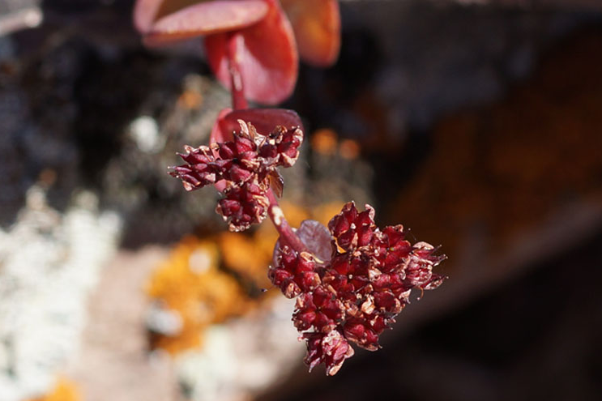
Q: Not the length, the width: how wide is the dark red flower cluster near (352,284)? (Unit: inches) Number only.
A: 0.6
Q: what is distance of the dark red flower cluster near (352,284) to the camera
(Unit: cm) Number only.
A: 10.7
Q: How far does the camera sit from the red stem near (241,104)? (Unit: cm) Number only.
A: 12.5
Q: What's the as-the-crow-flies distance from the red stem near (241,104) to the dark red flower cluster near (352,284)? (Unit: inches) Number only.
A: 1.1
